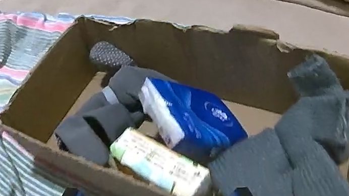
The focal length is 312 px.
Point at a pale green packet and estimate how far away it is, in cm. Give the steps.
Pixel: (162, 166)
Opposite edges: (114, 142), (211, 192)
Size in the image = √((211 − 114)² + (192 − 142)²) = 109 px
True size ≈ 6.9 cm
Distance = focal length × true size ÷ size in the image = 312 × 6.9 ÷ 109 = 19.8 cm
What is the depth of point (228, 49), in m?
0.220
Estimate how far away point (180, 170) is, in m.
0.176
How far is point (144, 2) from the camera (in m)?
0.444
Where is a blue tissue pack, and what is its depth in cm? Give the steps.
Pixel: (192, 118)
Opposite edges: (163, 79), (217, 154)
Size in the image = √((217 − 163)² + (154 − 79)²) = 92 px
True size ≈ 6.3 cm
Distance = focal length × true size ÷ size in the image = 312 × 6.3 ÷ 92 = 21.4 cm
